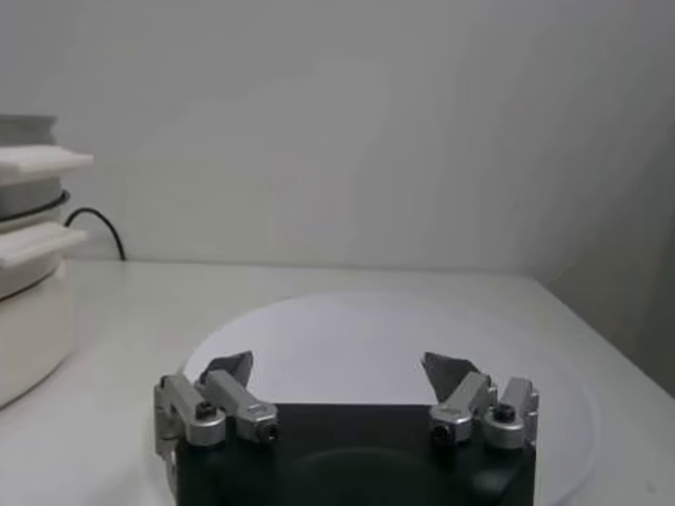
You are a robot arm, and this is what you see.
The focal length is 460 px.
Tell me which of the white plate at x=327, y=323 and point x=435, y=200 is more distant from the lens. Use a full sentence.
Of the white plate at x=327, y=323 and point x=435, y=200, the one farther from the camera is point x=435, y=200.
Farther one, point x=87, y=420 or point x=644, y=113? Use a full sentence.
Between point x=87, y=420 and point x=644, y=113, the more distant from the lens is point x=644, y=113.
depth of point x=150, y=305
Use a full sentence.
By my estimate, point x=150, y=305 is 54.3 cm from the camera.
The white plate at x=327, y=323 is how far from point x=87, y=420? Use a full sentence.
The distance from point x=87, y=420 to the white plate at x=327, y=323 is 23.4 cm.
